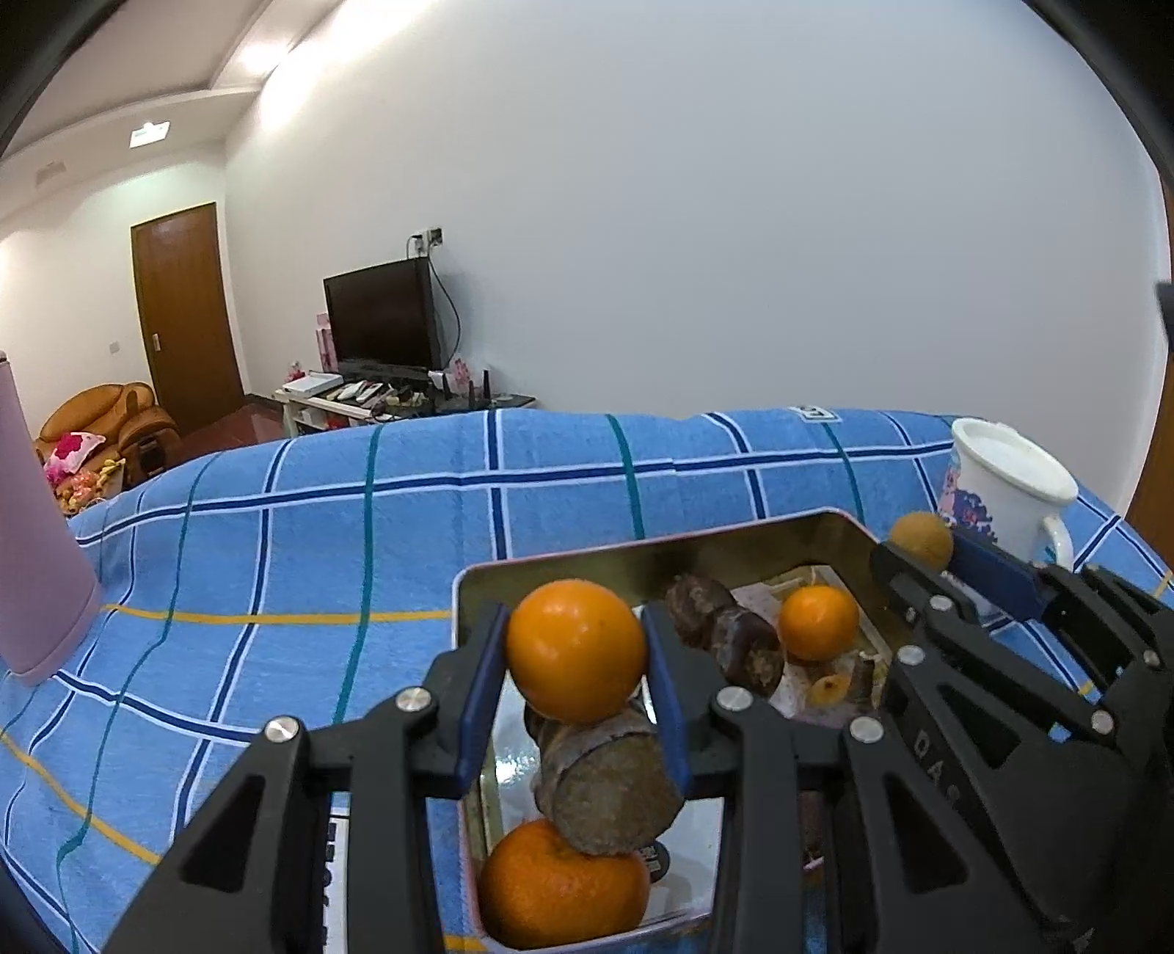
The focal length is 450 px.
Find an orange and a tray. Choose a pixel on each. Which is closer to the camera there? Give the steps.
Orange: at (577, 650), depth ~ 9.6 cm
Tray: at (743, 555), depth ~ 21.7 cm
Depths: 9.6 < 21.7
Answer: orange
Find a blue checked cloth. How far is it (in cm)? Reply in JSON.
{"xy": [271, 577], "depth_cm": 22.5}
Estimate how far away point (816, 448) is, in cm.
26.8
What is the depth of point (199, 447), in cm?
267.7
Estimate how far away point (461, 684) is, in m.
0.08
